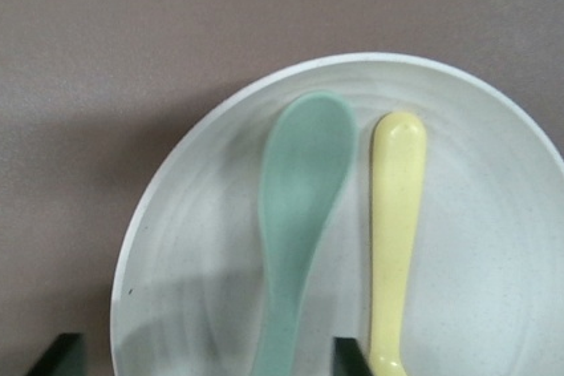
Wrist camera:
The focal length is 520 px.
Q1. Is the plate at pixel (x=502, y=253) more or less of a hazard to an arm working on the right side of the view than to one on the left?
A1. more

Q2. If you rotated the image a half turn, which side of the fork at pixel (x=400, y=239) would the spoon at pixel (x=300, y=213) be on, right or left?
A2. right

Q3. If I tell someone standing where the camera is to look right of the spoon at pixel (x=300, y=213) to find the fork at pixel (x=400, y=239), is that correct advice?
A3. yes

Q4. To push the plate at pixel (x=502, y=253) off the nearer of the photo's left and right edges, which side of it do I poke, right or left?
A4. left

